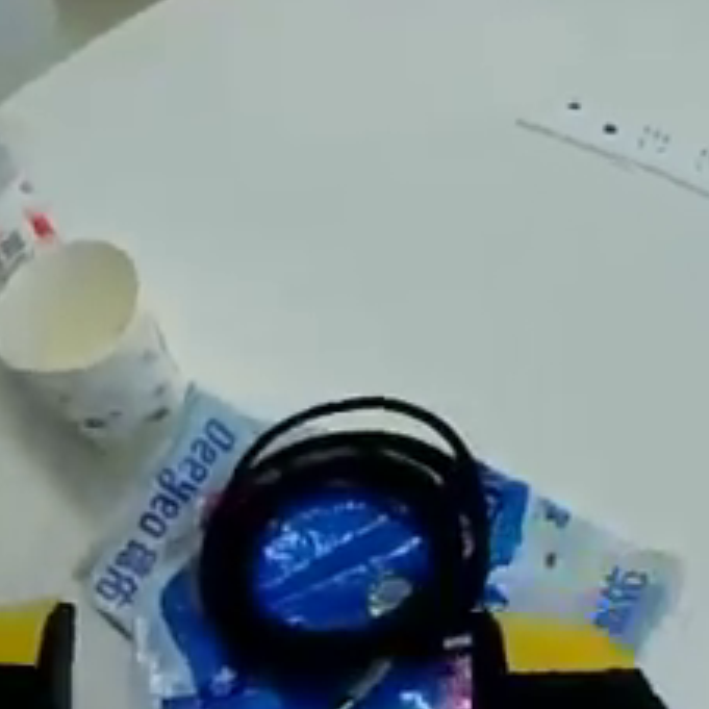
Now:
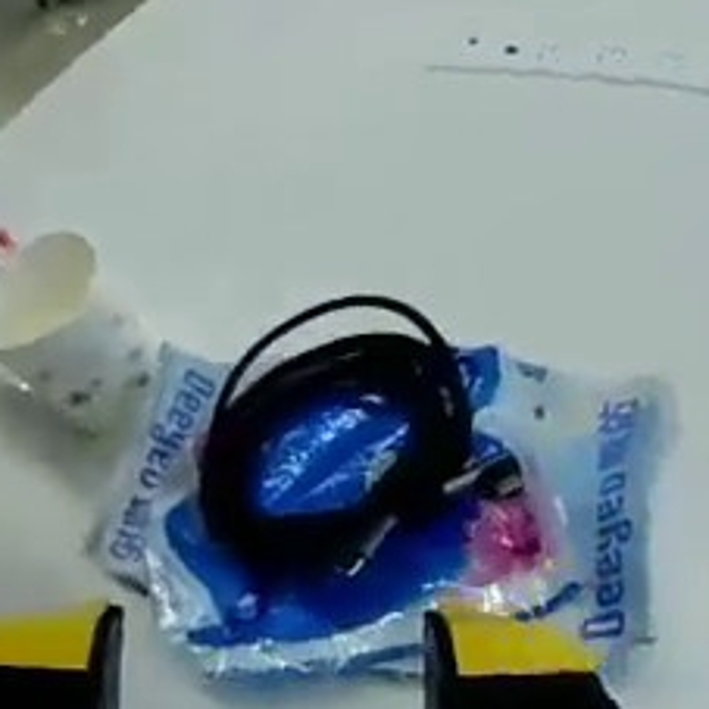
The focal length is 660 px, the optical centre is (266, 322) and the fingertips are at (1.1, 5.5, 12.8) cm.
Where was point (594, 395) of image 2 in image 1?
[607, 556]
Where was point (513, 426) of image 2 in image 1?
[523, 567]
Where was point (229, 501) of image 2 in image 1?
[228, 576]
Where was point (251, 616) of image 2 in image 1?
[224, 693]
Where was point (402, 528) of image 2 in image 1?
[396, 672]
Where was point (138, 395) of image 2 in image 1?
[156, 430]
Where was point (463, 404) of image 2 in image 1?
[482, 546]
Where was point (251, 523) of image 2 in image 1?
[248, 614]
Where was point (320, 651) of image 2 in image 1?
out of view
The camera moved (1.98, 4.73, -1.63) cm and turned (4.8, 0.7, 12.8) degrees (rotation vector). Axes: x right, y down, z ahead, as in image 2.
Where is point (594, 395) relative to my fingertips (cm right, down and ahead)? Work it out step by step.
Match in image 1: (607, 556)
Lens distortion: too large to triangulate
Depth ≈ 22.1 cm
Right of the camera ≈ 12.1 cm
Down from the camera ≈ 2.7 cm
From the fingertips = (right, down, depth) − fingertips = (12.1, 2.7, 22.1) − (1.1, 5.5, 12.8) = (11.0, -2.8, 9.3) cm
If I closed now, would that point be between the fingertips? no
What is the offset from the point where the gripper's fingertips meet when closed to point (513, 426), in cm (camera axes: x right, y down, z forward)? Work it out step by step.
Match in image 1: (523, 567)
Lens distortion: too large to triangulate
Depth ≈ 22.8 cm
Right of the camera ≈ 9.1 cm
Down from the camera ≈ 3.8 cm
From the fingertips = (right, down, depth) − fingertips = (9.1, 3.8, 22.8) − (1.1, 5.5, 12.8) = (8.0, -1.7, 10.0) cm
If I closed now, would that point be between the fingertips? no
